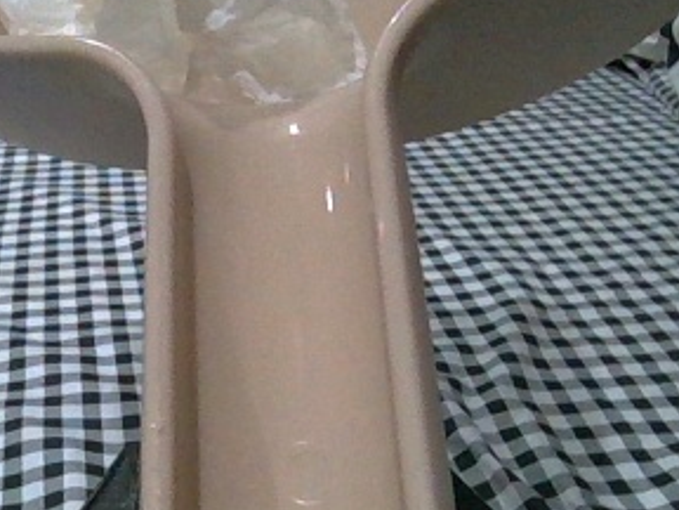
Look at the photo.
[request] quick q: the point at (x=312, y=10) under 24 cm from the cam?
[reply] Yep.
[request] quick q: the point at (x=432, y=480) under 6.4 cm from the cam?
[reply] Nope.
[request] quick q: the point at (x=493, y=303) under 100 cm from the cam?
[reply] Yep.
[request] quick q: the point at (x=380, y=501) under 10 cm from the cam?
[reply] Yep.
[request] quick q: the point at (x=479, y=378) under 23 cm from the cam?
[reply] Nope.
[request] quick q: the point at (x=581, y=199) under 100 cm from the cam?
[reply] Yep.
